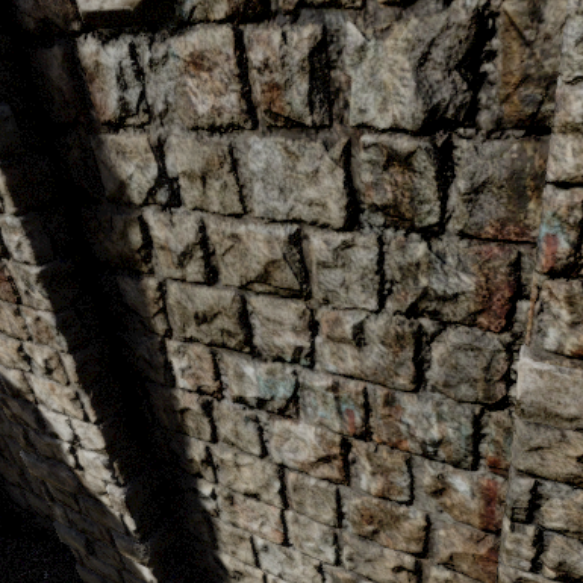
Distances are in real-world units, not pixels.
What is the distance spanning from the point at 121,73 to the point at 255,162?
3.04 ft

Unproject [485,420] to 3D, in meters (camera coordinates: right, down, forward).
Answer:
(1.09, 0.72, 2.60)

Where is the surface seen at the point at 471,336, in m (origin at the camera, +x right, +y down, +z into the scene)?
(0.94, 0.24, 2.45)

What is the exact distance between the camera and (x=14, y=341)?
3834 millimetres

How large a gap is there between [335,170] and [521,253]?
0.97m

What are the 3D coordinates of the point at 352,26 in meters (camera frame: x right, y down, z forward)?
(0.27, -1.13, 2.18)

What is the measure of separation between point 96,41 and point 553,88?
2.36m

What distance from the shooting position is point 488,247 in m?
2.25

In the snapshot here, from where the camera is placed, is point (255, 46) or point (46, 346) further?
point (46, 346)

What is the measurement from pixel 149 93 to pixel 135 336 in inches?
69.7

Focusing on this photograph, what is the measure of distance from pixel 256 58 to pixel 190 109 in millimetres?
497

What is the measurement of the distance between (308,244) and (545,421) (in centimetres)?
147

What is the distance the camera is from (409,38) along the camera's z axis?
6.85 feet

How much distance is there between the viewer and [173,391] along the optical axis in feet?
12.5

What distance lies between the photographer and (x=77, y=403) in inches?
149

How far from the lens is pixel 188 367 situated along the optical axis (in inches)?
142

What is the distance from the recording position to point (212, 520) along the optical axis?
434 centimetres

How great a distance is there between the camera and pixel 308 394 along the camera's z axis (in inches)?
124

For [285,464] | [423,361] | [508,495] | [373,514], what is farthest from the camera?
[285,464]

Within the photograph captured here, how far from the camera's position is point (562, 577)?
2.29 meters

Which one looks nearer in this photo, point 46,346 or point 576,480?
point 576,480

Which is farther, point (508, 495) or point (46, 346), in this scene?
point (46, 346)

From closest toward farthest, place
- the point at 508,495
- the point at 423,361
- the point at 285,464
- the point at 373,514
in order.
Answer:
the point at 508,495, the point at 423,361, the point at 373,514, the point at 285,464
